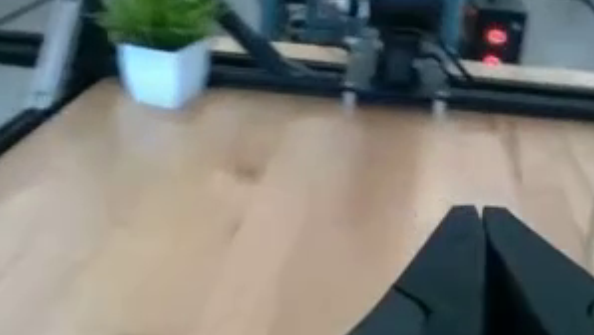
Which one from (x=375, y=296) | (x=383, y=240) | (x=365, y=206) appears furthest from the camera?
(x=365, y=206)

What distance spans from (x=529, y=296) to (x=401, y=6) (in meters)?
0.67

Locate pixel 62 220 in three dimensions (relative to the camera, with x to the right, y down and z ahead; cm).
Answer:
(-17.6, 3.9, 54.8)

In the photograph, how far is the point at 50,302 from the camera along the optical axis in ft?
1.52

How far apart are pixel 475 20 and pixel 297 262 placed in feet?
7.79

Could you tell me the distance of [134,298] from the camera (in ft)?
1.53

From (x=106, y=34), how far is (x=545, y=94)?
1.755 ft

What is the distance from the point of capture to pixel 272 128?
2.304ft

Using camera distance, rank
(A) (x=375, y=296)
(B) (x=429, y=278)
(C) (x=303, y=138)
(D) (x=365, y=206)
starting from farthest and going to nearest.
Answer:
1. (C) (x=303, y=138)
2. (D) (x=365, y=206)
3. (A) (x=375, y=296)
4. (B) (x=429, y=278)

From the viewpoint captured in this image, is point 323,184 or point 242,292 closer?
point 242,292

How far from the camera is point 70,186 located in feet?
1.95

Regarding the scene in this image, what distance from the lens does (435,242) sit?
0.09m

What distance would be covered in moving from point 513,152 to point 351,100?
0.20 m

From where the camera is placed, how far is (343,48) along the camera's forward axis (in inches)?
36.59

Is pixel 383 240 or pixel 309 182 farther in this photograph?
pixel 309 182

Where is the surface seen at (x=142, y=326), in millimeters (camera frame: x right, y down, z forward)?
(-94, 99, 442)

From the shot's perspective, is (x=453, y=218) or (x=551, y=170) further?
(x=551, y=170)

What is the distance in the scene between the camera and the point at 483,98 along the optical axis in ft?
2.47

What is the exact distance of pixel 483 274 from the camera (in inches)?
3.06

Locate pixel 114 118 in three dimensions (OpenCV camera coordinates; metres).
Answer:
(-0.183, -0.052, 0.714)

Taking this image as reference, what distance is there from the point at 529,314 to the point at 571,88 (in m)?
0.80

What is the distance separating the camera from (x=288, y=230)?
0.54m

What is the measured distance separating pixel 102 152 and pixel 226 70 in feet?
0.67
